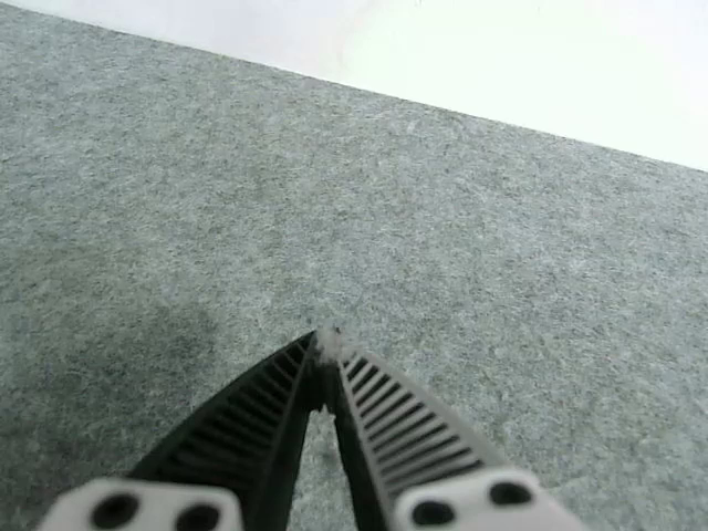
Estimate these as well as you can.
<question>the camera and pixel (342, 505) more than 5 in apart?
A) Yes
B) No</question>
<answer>A)</answer>
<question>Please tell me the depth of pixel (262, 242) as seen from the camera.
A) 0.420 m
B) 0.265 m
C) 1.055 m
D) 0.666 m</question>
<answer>B)</answer>
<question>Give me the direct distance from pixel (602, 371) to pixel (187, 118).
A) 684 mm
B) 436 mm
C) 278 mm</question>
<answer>C)</answer>
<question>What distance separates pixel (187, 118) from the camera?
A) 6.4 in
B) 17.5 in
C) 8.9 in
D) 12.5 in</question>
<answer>D)</answer>
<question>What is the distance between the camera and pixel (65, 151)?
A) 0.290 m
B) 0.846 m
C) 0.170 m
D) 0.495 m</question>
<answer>A)</answer>
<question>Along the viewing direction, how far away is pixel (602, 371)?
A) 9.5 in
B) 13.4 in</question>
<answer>A)</answer>
